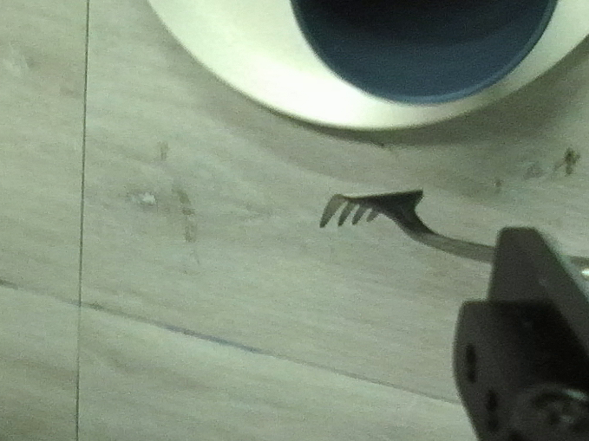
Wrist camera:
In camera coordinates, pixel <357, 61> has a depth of 346 millimeters.
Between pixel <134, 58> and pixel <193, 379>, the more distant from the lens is pixel <193, 379>.
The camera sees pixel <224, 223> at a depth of 563 millimeters.
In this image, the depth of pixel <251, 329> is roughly 598 millimeters.
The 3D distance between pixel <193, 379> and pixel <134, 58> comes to 227 millimeters.
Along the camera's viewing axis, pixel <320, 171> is 534 millimeters out.
